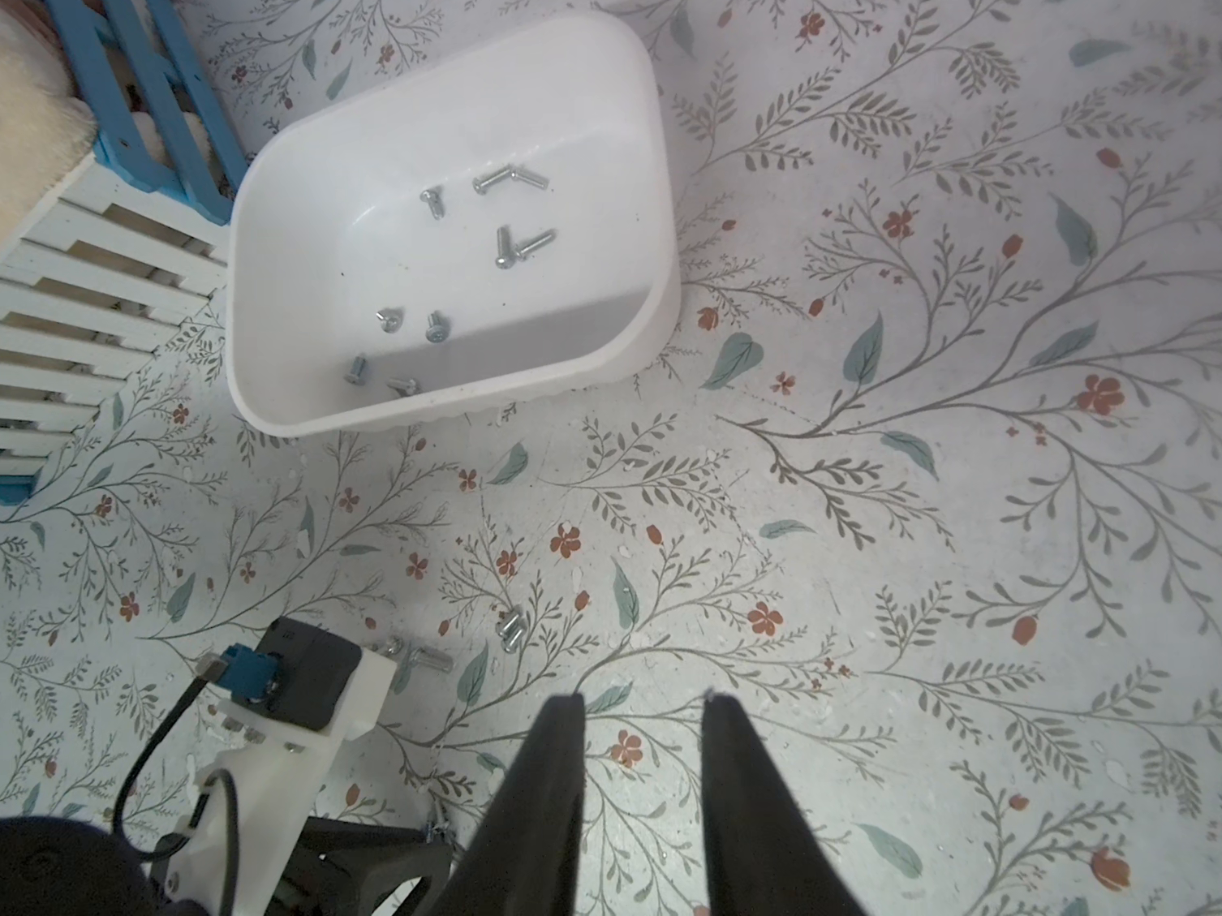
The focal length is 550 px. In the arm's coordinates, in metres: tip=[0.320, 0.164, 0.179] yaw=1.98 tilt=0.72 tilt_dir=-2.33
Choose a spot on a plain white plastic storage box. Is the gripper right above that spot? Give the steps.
Plain white plastic storage box: at (661, 196)
Where the gripper would land: (760, 607)
Offset right in the image ≈ -0.027 m
Offset up in the image ≈ 0.158 m
Image right, in the arm's axes = (cos(yaw), sin(yaw)) = (cos(1.98), sin(1.98)) = (-0.398, 0.917)
Image up, in the arm's axes = (-sin(yaw), cos(yaw)) = (-0.917, -0.398)
Move = offset right · image right + offset up · image up = -0.027 · (-0.398, 0.917) + 0.158 · (-0.917, -0.398) = (-0.134, -0.088) m
Goal = tip + move = (0.320, 0.164) + (-0.134, -0.088) = (0.186, 0.076) m
Length of the move = √((-0.134)² + (-0.088)²) = 0.160 m
Lined up (within 0.02 m)? 0.160 ≥ 0.02, so no
